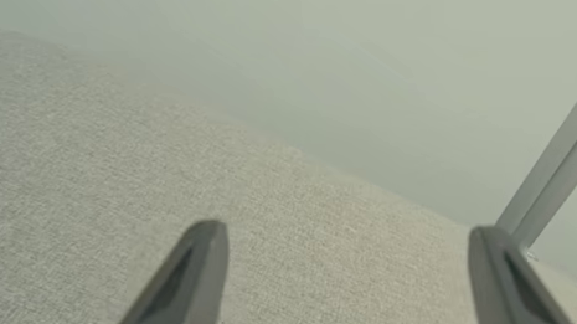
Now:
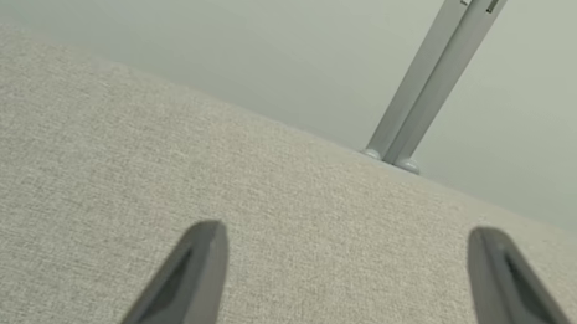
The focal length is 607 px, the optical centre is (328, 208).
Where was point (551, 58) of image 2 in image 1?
out of view
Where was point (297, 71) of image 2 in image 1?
[430, 158]
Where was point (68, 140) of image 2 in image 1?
[266, 210]
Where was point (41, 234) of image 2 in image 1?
[253, 283]
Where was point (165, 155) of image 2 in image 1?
[338, 228]
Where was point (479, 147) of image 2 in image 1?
out of view
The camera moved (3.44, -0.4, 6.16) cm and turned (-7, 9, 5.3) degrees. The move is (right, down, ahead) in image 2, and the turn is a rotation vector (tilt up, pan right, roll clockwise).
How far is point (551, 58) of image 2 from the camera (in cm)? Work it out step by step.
Match in image 1: out of view, so can't triangulate
Estimated depth: about 76.1 cm
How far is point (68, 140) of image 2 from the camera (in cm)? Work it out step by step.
Match in image 1: (266, 210)
Lens distortion: small
With the camera's turn undone = (266, 210) rotated by (7, -9, -5.3) degrees = (163, 145)
Shift in x = 163 - 68 = 95 px
Pixels from centre = 163 - 328 = -165 px
Depth = (focal length * move right - pixels from centre * move ahead) / shift = (607 * 3.44 - (-165) * 6.16) / 95 = (2088.08 - (-1016.4)) / 95 = 3104.48 / 95 = 32.7 cm
